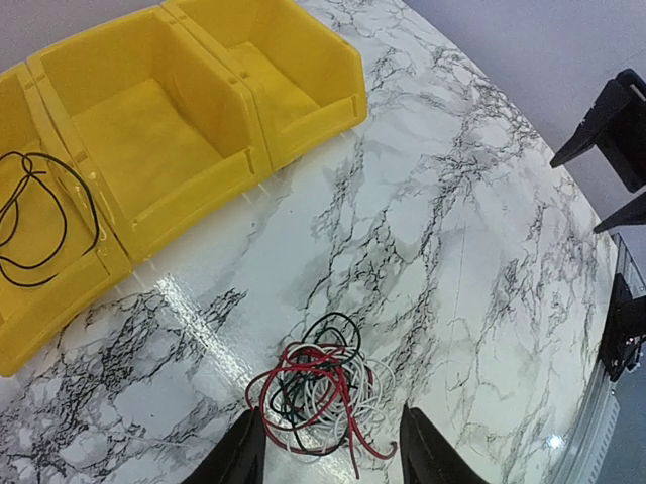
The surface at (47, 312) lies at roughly 0.152 meters from the camera.
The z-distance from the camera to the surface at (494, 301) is 0.323 meters.
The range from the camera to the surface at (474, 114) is 0.438 meters.
